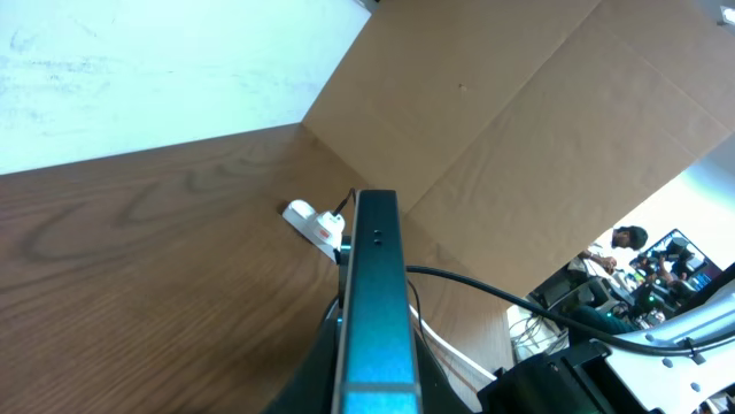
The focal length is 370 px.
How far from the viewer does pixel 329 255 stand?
2.283 feet

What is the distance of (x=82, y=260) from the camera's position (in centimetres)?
39.6

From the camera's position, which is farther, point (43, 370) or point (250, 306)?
point (250, 306)

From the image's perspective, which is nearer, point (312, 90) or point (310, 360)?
point (310, 360)

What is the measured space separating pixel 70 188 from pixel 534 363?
534 mm

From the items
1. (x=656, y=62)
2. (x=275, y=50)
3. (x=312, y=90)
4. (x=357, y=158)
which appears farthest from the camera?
(x=357, y=158)

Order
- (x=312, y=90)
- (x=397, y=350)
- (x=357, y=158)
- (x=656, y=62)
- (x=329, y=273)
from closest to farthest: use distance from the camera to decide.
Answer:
(x=397, y=350) → (x=329, y=273) → (x=656, y=62) → (x=312, y=90) → (x=357, y=158)

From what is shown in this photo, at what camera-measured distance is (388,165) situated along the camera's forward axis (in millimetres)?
1067

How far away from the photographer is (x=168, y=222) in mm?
512

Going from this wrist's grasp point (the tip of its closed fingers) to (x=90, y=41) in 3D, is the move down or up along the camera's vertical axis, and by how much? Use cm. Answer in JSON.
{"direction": "up", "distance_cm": 20.7}

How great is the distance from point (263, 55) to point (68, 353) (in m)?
0.550

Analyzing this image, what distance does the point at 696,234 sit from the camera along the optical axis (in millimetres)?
2492

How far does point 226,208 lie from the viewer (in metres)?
0.614

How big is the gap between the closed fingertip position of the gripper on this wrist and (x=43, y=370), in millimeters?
359

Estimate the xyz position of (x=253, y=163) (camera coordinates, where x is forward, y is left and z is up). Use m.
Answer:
(0.772, 0.242, 0.089)

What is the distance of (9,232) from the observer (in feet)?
1.216

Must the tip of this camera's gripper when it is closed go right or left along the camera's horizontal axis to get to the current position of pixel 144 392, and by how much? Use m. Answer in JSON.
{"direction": "left", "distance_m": 0.209}

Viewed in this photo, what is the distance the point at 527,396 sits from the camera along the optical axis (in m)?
0.222

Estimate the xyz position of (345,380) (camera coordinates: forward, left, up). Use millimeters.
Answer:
(64, 4, -30)

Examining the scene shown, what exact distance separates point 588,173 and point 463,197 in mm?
308

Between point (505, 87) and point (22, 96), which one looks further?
point (505, 87)

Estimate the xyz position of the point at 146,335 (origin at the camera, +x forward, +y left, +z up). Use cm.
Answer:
(38.1, 23.1, -13.2)

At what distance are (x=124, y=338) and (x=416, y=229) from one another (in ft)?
2.627

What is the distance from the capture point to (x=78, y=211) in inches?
17.17

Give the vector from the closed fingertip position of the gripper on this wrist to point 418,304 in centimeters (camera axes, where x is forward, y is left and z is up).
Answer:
(66.5, -9.9, -16.4)

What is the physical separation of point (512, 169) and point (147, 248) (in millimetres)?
830

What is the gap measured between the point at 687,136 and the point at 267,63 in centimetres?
91.3
